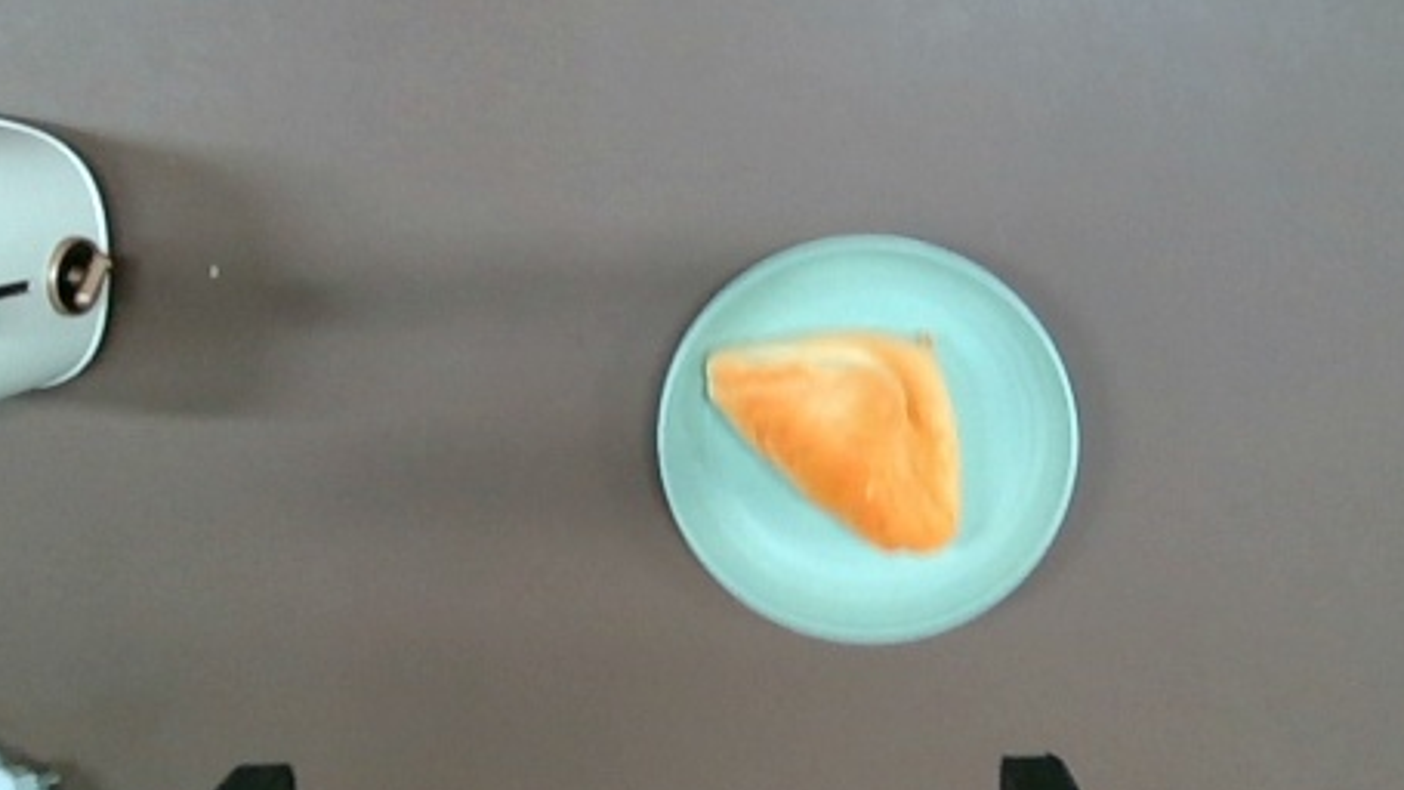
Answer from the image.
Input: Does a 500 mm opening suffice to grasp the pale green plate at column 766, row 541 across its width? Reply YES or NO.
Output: YES.
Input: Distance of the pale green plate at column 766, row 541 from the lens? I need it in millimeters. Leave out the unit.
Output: 595
